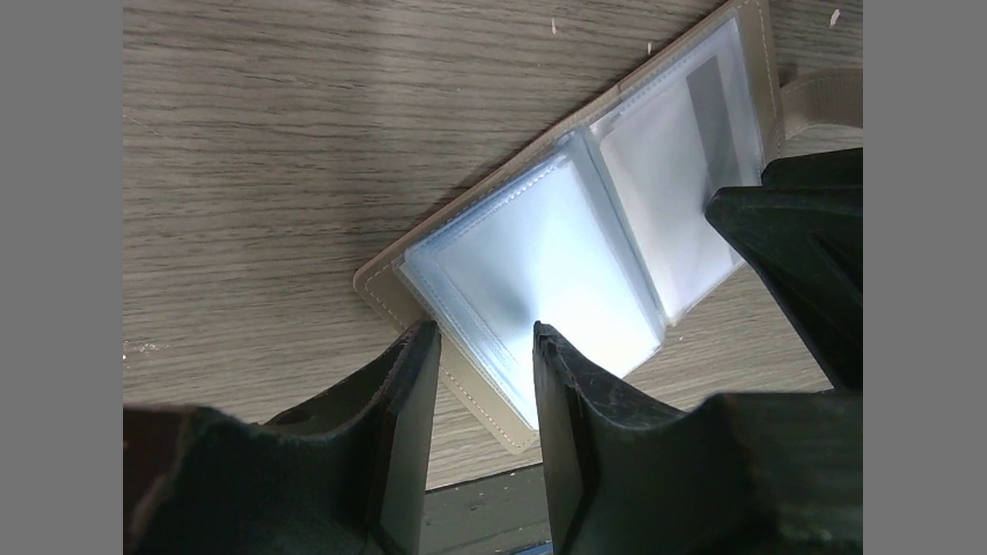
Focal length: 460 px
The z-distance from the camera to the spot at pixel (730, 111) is 0.157 m.
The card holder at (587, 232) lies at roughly 0.153 m from the camera.
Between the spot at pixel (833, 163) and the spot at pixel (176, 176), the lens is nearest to the spot at pixel (176, 176).
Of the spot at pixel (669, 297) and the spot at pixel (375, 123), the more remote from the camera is the spot at pixel (669, 297).
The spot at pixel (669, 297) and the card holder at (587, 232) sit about 0.053 m from each other.
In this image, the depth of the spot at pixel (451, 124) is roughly 0.129 m.
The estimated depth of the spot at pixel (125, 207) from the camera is 0.109 m.
